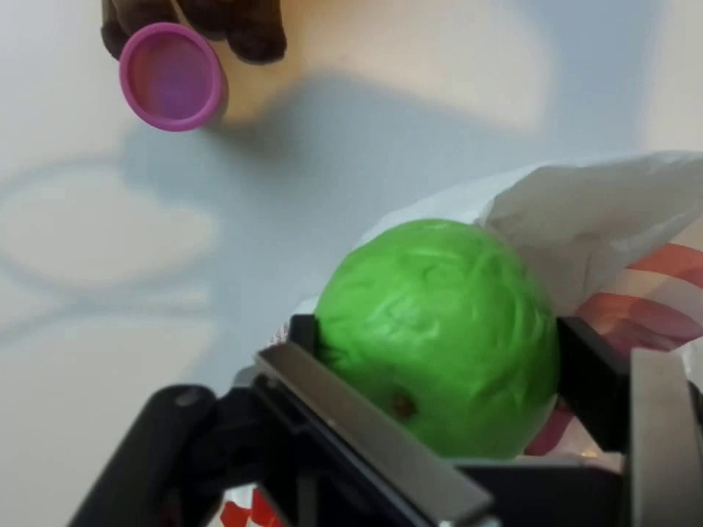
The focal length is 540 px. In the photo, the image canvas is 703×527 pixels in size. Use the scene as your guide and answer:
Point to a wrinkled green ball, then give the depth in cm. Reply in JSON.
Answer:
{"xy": [429, 293], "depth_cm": 13.3}

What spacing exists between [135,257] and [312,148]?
13.4cm

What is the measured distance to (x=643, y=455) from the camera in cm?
9.0

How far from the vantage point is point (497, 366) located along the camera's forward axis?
12.9cm

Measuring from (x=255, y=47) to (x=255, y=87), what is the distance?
3.1 centimetres

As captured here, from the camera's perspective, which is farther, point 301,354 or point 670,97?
point 670,97

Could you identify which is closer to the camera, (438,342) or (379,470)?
(379,470)

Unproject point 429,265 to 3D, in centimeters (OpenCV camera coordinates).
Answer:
(2.0, 0.0, 13.8)

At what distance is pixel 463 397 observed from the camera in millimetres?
128

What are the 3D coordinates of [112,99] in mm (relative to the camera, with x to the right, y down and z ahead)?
(-142, -98, 316)

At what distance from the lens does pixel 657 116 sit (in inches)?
13.03

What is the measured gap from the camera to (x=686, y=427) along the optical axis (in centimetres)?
9.8

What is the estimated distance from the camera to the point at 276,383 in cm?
11.6

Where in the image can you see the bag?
(584,212)

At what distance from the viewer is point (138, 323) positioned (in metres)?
0.353

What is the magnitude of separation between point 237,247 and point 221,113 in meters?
0.083

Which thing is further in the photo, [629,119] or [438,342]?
[629,119]

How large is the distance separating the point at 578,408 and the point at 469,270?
1.90 inches

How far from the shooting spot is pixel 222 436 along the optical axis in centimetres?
10.3
